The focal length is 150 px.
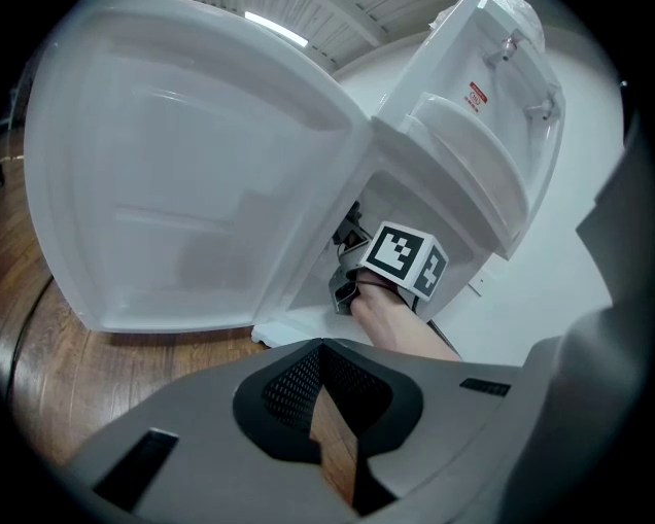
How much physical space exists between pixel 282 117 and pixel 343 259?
17.2 cm

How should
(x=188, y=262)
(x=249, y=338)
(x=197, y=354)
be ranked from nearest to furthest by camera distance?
(x=188, y=262), (x=197, y=354), (x=249, y=338)

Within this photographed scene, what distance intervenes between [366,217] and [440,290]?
22.3 cm

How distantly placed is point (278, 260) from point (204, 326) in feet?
0.594

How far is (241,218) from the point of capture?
157 millimetres

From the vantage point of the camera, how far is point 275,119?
10.8 cm

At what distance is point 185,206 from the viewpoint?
0.391 feet

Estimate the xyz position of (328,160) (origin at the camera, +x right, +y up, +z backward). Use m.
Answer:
(0.001, 0.106, -0.144)

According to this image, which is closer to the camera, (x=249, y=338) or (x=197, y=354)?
(x=197, y=354)

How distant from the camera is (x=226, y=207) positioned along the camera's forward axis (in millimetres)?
142

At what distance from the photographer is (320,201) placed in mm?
169

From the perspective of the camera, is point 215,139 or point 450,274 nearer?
point 215,139

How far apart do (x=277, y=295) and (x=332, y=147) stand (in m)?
0.218

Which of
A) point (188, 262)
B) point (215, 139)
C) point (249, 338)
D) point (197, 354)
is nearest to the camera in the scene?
point (215, 139)

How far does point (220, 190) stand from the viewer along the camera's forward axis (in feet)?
0.426

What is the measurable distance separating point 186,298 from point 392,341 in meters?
0.283

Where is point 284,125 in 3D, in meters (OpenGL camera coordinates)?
(-0.040, 0.128, -0.114)

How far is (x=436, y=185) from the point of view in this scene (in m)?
0.160

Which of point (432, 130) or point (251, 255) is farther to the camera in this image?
point (251, 255)

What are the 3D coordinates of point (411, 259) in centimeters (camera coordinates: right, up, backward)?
(8.1, 0.2, -14.0)

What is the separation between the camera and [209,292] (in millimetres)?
194

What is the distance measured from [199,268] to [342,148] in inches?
8.69

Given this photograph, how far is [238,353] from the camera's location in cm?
24.8
